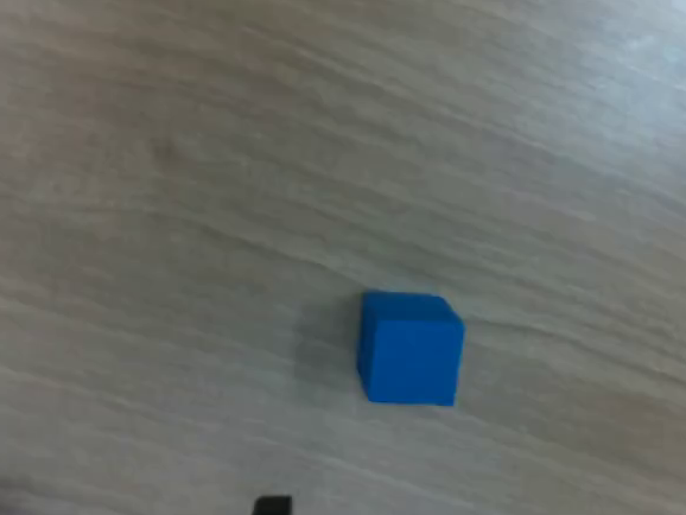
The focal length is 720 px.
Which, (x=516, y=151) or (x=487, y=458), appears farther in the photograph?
(x=487, y=458)

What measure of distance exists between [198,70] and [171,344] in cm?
8.0

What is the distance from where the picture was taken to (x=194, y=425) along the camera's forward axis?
22.5 centimetres

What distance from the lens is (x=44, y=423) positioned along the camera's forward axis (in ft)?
0.71

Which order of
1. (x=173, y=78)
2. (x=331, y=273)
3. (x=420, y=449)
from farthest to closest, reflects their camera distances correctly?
(x=420, y=449) > (x=331, y=273) > (x=173, y=78)

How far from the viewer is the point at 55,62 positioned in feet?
0.63

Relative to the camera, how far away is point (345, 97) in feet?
0.67

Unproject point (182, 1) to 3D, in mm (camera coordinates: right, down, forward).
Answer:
(-42, -67, 192)

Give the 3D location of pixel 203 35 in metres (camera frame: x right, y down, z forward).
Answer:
(-0.037, -0.059, 0.195)

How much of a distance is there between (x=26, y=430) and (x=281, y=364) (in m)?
0.08

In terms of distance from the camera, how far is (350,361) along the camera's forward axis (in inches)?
8.90

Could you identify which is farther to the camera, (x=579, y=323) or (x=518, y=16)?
(x=579, y=323)

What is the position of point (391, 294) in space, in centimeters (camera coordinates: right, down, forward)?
(1.5, 1.1, 22.0)

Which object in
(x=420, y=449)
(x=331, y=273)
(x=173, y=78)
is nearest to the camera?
(x=173, y=78)

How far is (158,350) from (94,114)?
2.76 inches

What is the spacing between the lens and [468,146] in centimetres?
21.3

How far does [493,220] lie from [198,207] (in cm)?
8.8

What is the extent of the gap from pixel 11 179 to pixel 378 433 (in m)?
0.13

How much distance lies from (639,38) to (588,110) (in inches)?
0.95

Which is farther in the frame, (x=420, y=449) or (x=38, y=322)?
(x=420, y=449)

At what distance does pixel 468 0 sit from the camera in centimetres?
20.2

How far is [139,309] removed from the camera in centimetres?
21.2

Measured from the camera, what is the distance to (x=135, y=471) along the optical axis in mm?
226
